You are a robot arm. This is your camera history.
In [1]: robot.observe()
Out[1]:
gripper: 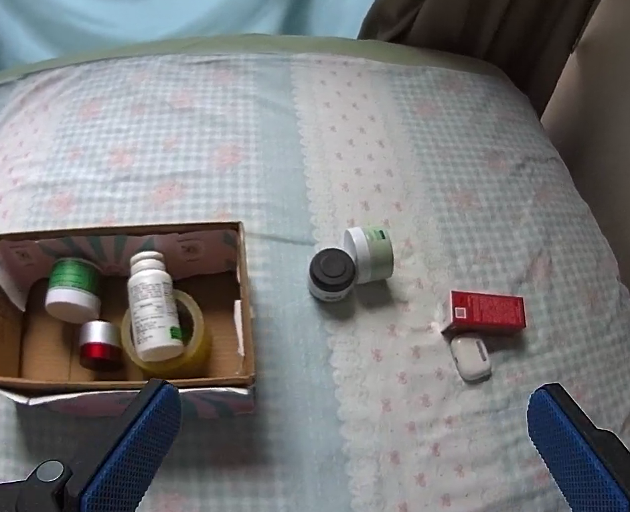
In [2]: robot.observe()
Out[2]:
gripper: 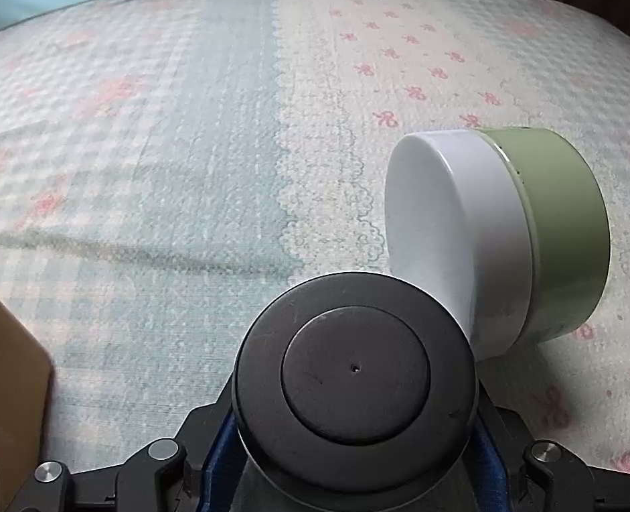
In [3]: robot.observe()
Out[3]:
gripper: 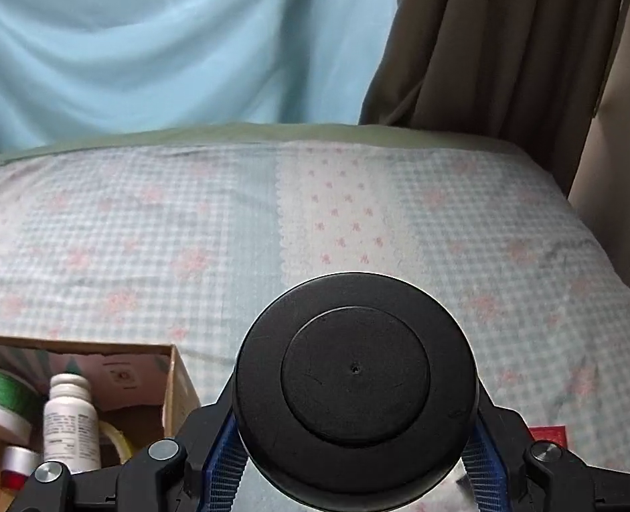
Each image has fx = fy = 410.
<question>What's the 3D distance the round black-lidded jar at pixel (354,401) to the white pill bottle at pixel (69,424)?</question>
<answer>11.8 in</answer>
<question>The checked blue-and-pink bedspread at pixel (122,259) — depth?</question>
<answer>19.6 in</answer>
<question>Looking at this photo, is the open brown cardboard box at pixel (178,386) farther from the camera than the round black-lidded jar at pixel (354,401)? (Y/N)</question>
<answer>Y</answer>
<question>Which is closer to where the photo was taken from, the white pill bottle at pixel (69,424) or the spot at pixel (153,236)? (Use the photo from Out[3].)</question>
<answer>the white pill bottle at pixel (69,424)</answer>
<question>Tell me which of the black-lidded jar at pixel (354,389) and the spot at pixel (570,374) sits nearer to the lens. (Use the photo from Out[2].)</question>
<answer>the black-lidded jar at pixel (354,389)</answer>
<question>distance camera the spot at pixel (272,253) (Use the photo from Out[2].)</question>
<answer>5.8 in</answer>
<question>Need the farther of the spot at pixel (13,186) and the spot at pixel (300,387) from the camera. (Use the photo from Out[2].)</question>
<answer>the spot at pixel (13,186)</answer>
